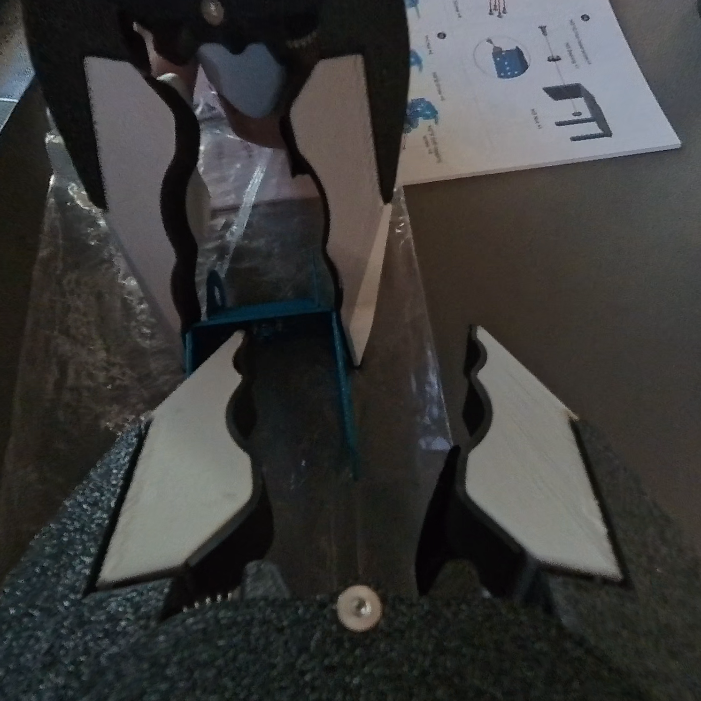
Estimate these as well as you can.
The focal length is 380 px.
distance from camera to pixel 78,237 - 189 millimetres
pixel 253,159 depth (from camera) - 204 millimetres
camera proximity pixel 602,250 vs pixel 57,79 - Pixel 57,79
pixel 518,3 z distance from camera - 239 millimetres
